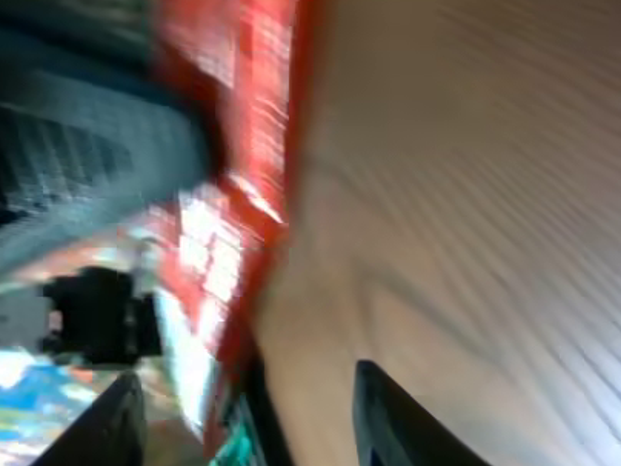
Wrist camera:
Find the depth of point x=604, y=125. (in inches) A rough figure will do. Answer in a sentence.
Answer:
Relative to the camera, point x=604, y=125 sits at a depth of 7 inches.
Given point x=129, y=405 and point x=408, y=120, return the one farther from the camera. Answer in a sentence.
Answer:
When point x=129, y=405 and point x=408, y=120 are compared by camera distance, the farther is point x=408, y=120.
Out of point x=25, y=325 and the blurred red packet at x=240, y=122, which is closer in? Answer in a sentence.
Answer:
Of the two, point x=25, y=325 and the blurred red packet at x=240, y=122, the one nearest the camera is the blurred red packet at x=240, y=122.
